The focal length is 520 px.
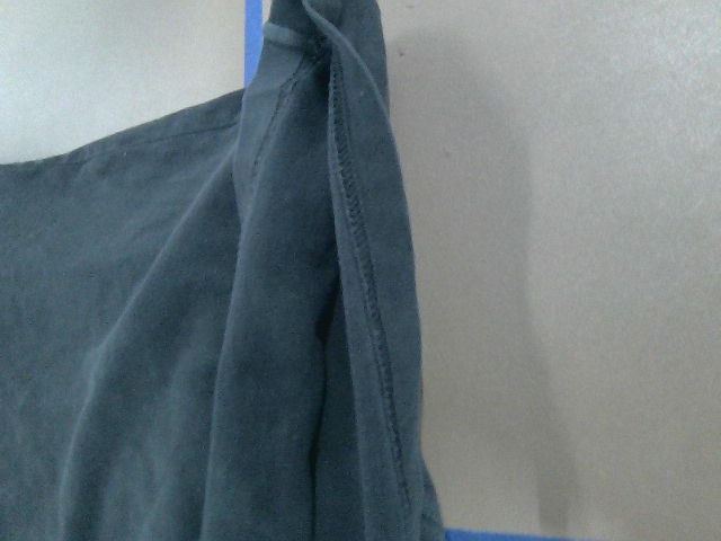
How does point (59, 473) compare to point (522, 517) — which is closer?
point (522, 517)

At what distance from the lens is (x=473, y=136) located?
0.647 ft

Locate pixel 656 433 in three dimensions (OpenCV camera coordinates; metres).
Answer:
(0.091, 0.051, 0.161)

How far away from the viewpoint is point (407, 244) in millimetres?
175

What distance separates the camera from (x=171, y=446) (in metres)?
0.211

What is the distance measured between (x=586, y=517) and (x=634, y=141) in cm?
12.4

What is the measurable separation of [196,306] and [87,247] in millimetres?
80

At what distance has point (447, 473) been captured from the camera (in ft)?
0.599

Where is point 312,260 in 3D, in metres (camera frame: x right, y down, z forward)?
(-0.018, -0.003, 0.186)

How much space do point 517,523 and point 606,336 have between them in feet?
0.223

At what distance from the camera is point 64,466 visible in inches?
9.46

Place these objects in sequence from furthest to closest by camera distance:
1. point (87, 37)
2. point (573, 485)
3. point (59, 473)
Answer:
point (87, 37) → point (59, 473) → point (573, 485)

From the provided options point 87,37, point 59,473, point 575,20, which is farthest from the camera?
point 87,37

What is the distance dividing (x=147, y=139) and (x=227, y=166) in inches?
2.50

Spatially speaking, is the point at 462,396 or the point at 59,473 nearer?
the point at 462,396

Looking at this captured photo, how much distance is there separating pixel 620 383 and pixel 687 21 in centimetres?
12.3

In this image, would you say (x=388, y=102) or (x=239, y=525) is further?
(x=388, y=102)

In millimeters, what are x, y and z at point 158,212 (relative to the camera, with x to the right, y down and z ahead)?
(-96, -27, 245)

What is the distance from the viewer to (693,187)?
166 millimetres

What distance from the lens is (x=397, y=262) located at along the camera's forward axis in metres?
0.173

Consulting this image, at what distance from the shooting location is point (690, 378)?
0.524 ft

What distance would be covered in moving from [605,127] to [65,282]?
0.253 metres

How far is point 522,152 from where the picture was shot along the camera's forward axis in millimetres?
189
